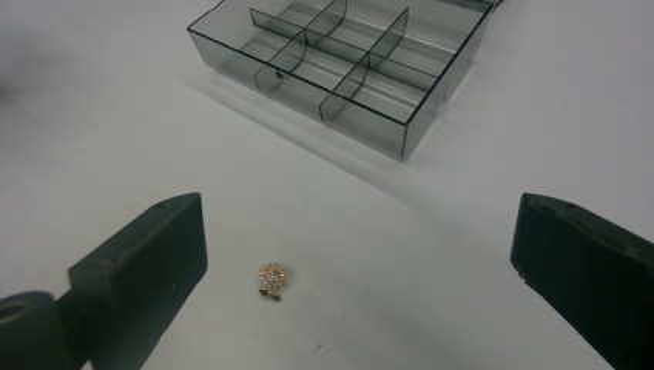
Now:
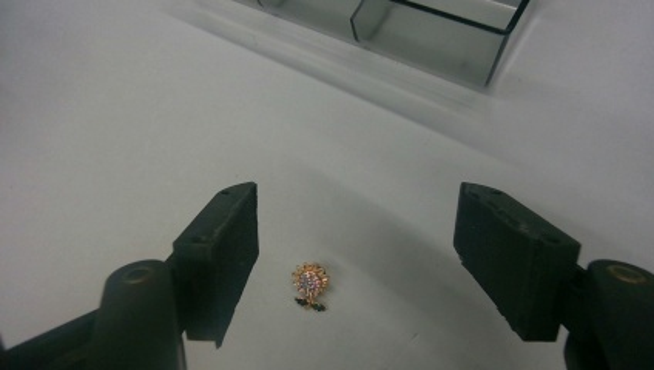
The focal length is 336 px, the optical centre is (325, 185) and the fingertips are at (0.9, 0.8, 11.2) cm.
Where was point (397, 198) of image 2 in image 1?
[340, 225]
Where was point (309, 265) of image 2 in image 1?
[273, 264]
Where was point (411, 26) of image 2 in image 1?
[356, 116]
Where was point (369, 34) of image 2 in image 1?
[331, 117]
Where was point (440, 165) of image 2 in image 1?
[370, 206]
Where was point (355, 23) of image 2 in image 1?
[322, 109]
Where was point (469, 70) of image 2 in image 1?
[393, 147]
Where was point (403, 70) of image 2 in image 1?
[352, 143]
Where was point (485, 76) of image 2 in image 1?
[399, 151]
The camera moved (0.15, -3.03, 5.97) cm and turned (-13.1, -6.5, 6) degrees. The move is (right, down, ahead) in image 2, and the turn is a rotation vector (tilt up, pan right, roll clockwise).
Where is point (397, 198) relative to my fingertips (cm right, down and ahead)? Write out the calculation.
Same point in image 1: (340, 225)
Lens distortion: small
With the camera's turn undone = (340, 225) rotated by (13.1, 6.5, -6) degrees = (379, 144)
Parallax in y = 144 - 198 = -54 px
Pixels from centre = 144 - 185 = -41 px
Depth = (focal length * move down - pixels from centre * move ahead) / parallax = (336 * (-3.03) - (-41) * 5.97) / (-54) = (-1018.08 - (-244.77)) / (-54) = -773.31 / (-54) = 14.3 cm
Right of the camera = (x - centre x) * depth / focal length = (397 - 325) * 14.3 / 336 = 3.1 cm
Down from the camera = (y - centre y) * depth / focal length = (198 - 185) * 14.3 / 336 = 0.6 cm
From the fingertips = (right, down, depth) - fingertips = (3.1, 0.6, 14.3) - (0.9, 0.8, 11.2) = (2.2, -0.2, 3.1) cm
Between the fingers? no
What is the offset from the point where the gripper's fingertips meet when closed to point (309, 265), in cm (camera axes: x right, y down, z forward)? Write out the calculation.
Same point in image 1: (273, 264)
Lens distortion: small
With the camera's turn undone = (273, 264) rotated by (13.1, 6.5, -6) degrees = (317, 188)
Parallax in y = 188 - 265 = -77 px
Pixels from centre = 188 - 185 = 3 px
Depth = (focal length * move down - pixels from centre * move ahead) / parallax = (336 * (-3.03) - 3 * 5.97) / (-77) = (-1018.08 - 17.91) / (-77) = -1035.99 / (-77) = 13.5 cm
Right of the camera = (x - centre x) * depth / focal length = (309 - 325) * 13.5 / 336 = -0.6 cm
Down from the camera = (y - centre y) * depth / focal length = (265 - 185) * 13.5 / 336 = 3.2 cm
From the fingertips = (right, down, depth) - fingertips = (-0.6, 3.2, 13.5) - (0.9, 0.8, 11.2) = (-1.5, 2.4, 2.3) cm
Between the fingers? no
